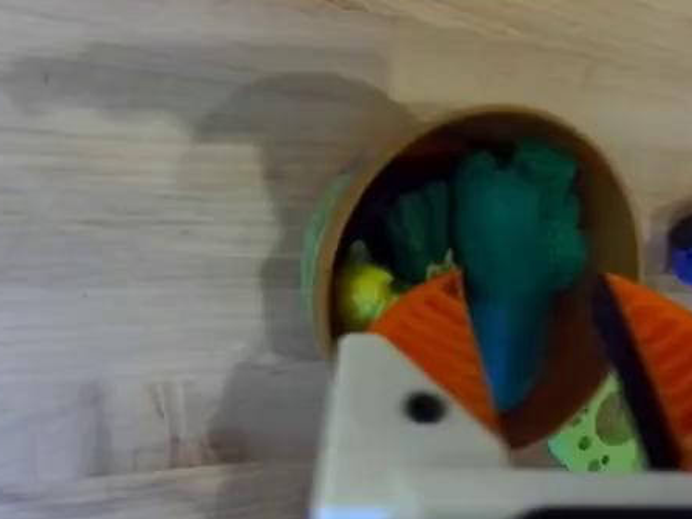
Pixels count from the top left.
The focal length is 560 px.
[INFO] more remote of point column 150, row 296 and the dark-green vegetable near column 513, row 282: point column 150, row 296
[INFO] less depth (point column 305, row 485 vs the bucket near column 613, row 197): the bucket near column 613, row 197
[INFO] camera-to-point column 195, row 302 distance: 27.6 centimetres
